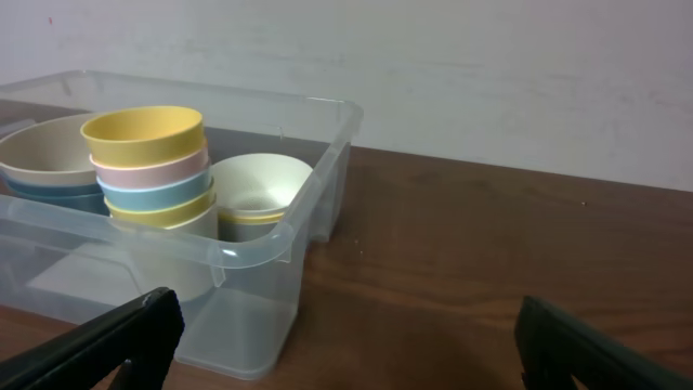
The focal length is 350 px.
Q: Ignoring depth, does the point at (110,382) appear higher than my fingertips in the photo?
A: no
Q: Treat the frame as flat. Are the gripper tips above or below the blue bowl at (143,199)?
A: below
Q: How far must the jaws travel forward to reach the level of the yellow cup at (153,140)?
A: 13.4 centimeters
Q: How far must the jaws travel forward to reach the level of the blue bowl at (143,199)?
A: 13.3 centimeters
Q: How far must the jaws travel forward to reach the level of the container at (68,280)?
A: 11.7 centimeters
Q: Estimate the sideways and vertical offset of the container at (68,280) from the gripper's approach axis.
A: left 18.7 centimeters, down 8.0 centimeters
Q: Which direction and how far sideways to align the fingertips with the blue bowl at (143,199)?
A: left 13.1 centimeters
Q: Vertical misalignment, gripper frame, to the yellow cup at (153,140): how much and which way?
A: up 1.2 centimeters
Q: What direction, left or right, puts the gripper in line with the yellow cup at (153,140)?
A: left
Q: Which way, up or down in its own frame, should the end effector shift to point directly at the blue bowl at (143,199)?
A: down
